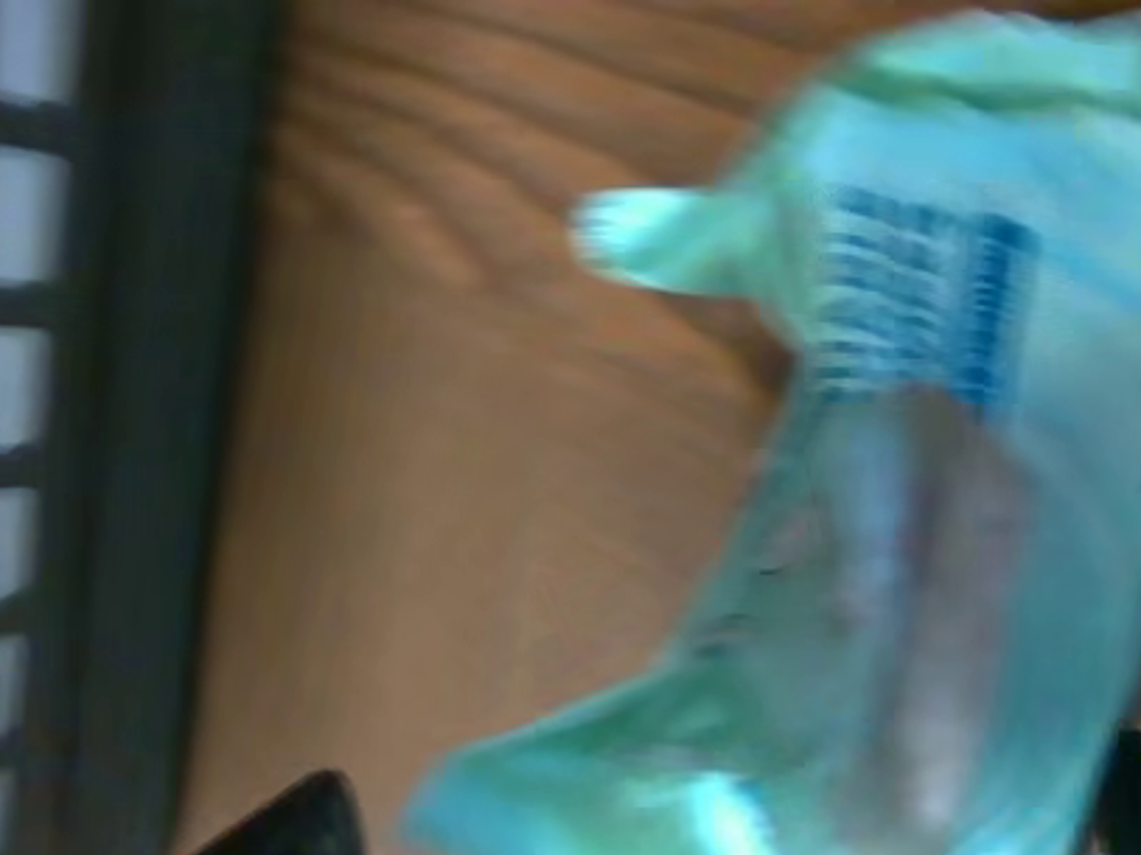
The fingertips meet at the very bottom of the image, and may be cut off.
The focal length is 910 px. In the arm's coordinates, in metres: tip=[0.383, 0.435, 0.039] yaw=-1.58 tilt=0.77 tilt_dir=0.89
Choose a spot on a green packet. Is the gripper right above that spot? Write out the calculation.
Green packet: pixel (1010, 222)
Where the gripper would land: (710, 832)
Error right in the image ≈ 0.031 m
Error up in the image ≈ 0.059 m
Image right, in the arm's axes = (cos(yaw), sin(yaw)) = (cos(-1.58), sin(-1.58)) = (-0.009, -1.000)
Image up, in the arm's axes = (-sin(yaw), cos(yaw)) = (1.000, -0.009)
Move = error right · image right + error up · image up = 0.031 · (-0.009, -1.000) + 0.059 · (1.000, -0.009) = (0.059, -0.032) m
New position = tip + move = (0.383, 0.435) + (0.059, -0.032) = (0.442, 0.403) m
Length of the move = √(0.059² + (-0.032)²) = 0.067 m
Lined up (within 0.02 m)? 0.067 ≥ 0.02, so no
